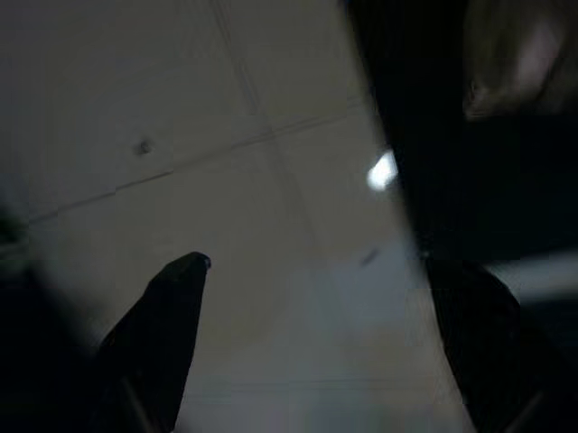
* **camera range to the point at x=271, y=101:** 59.0 centimeters
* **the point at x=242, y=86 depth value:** 59.6 centimeters
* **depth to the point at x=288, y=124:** 59.7 centimeters
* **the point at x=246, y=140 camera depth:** 63.3 centimeters
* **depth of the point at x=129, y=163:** 74.8 centimeters
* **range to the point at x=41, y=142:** 78.8 centimeters
